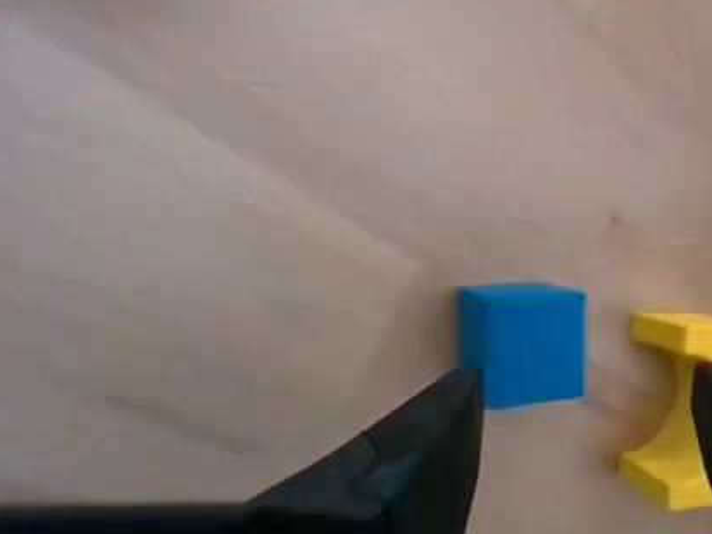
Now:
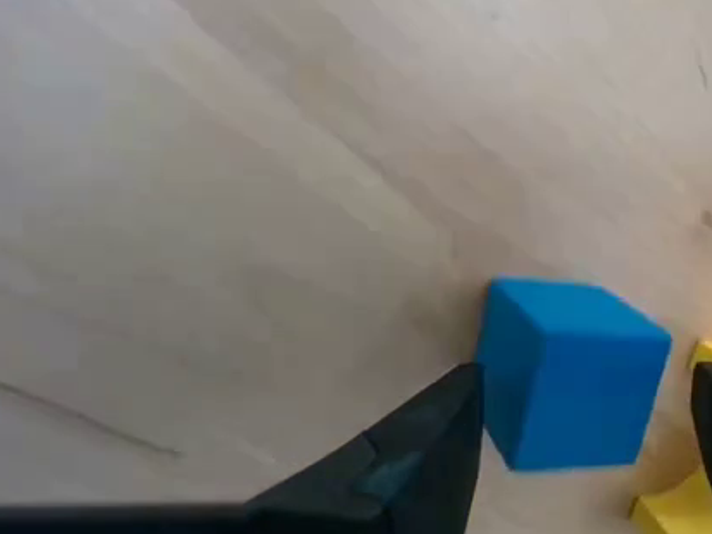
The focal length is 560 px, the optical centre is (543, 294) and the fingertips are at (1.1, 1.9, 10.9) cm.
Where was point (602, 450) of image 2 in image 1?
[557, 384]
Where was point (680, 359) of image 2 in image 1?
[622, 329]
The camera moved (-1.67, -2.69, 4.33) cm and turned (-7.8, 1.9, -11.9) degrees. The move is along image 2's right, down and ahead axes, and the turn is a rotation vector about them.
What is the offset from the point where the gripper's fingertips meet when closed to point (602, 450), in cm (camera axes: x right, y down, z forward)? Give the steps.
Match in image 1: (557, 384)
Lens distortion: small
With the camera's turn undone = (557, 384) rotated by (7.8, -1.9, 11.9) degrees = (528, 307)
Disparity in y = 307 - 450 = -143 px
Pixels from centre = 307 - 294 = 13 px
Depth = (focal length * move down - pixels from centre * move ahead) / disparity = (560 * (-2.69) - 13 * 4.33) / (-143) = (-1506.4 - 56.29) / (-143) = -1562.69 / (-143) = 10.9 cm
Right of the camera = (x - centre x) * depth / focal length = (602 - 543) * 10.9 / 560 = 1.1 cm
Down from the camera = (y - centre y) * depth / focal length = (450 - 294) * 10.9 / 560 = 3.0 cm
From the fingertips = (right, down, depth) - fingertips = (1.1, 3.0, 10.9) - (1.1, 1.9, 10.9) = (0.0, 1.1, 0.0) cm
Would closing now pinch that exact spot? maybe
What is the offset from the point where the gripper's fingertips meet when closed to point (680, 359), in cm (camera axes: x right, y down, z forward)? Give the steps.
Match in image 1: (622, 329)
Lens distortion: small
With the camera's turn undone = (622, 329) rotated by (7.8, -1.9, 11.9) degrees = (602, 267)
Disparity in y = 267 - 359 = -92 px
Pixels from centre = 267 - 294 = -27 px
Depth = (focal length * move down - pixels from centre * move ahead) / disparity = (560 * (-2.69) - (-27) * 4.33) / (-92) = (-1506.4 - (-116.91)) / (-92) = -1389.49 / (-92) = 15.1 cm
Right of the camera = (x - centre x) * depth / focal length = (680 - 543) * 15.1 / 560 = 3.7 cm
Down from the camera = (y - centre y) * depth / focal length = (359 - 294) * 15.1 / 560 = 1.8 cm
From the fingertips = (right, down, depth) - fingertips = (3.7, 1.8, 15.1) - (1.1, 1.9, 10.9) = (2.6, -0.1, 4.2) cm
Would closing now pinch that exact spot? no
